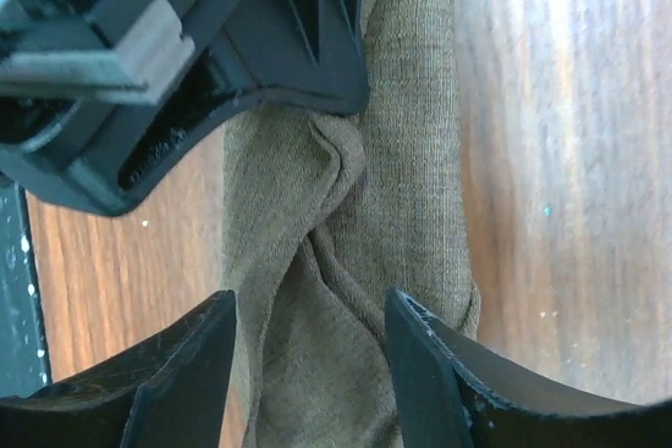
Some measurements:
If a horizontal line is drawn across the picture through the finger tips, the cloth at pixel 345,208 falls above it.
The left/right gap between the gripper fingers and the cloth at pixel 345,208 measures 1.3 cm to the right.
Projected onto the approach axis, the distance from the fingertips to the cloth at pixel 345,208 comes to 3.8 cm.
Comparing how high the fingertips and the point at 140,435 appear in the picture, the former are higher.
